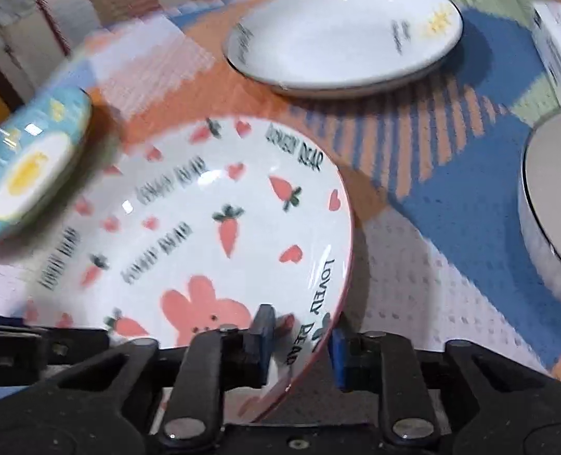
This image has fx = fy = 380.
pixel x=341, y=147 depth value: 24 centimetres.
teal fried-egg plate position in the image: x=22, y=172
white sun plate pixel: x=344, y=32
